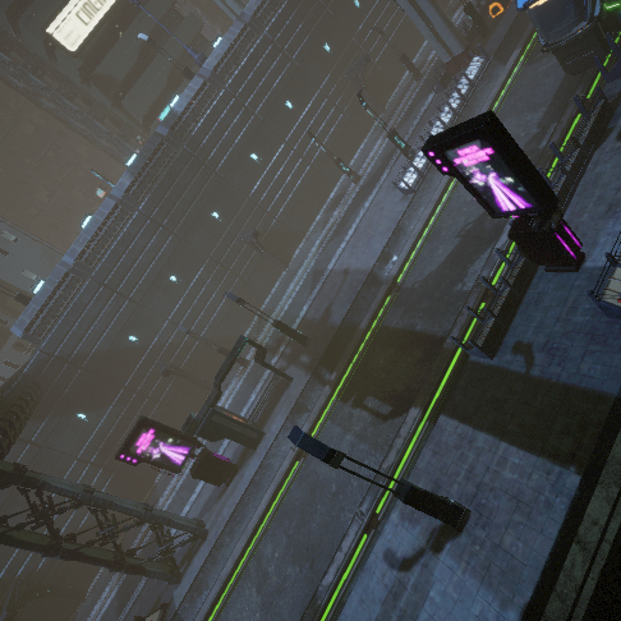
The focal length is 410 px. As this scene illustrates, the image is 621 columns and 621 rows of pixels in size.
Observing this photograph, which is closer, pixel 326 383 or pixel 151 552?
pixel 326 383

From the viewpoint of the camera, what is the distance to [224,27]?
59919 millimetres

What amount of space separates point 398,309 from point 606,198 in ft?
34.6

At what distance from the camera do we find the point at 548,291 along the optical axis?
12721 millimetres

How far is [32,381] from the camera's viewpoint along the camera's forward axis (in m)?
29.7

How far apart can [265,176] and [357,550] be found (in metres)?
29.7

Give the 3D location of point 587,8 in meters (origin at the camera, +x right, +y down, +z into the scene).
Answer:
(11.38, -12.37, 16.04)

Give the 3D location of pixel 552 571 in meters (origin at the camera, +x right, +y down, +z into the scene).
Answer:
(5.50, 5.92, 8.58)

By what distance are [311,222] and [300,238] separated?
5.62 ft

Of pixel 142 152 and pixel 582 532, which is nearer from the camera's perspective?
pixel 582 532

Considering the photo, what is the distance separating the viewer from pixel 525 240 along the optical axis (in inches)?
484

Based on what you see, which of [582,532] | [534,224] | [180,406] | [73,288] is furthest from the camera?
[180,406]

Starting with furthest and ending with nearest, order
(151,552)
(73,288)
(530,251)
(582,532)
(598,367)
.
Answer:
(73,288) > (151,552) > (530,251) > (598,367) > (582,532)

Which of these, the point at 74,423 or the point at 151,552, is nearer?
the point at 151,552

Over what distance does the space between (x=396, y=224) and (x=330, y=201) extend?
1432 cm

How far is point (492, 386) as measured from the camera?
1255 cm

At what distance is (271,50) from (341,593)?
38.1 m

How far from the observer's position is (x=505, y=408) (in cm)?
1176

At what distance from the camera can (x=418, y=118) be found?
3087 centimetres

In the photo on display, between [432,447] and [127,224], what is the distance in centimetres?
2825

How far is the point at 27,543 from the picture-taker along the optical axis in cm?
1924

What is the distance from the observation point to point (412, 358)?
18.2 metres

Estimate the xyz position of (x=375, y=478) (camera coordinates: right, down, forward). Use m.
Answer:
(2.49, 6.35, 15.08)
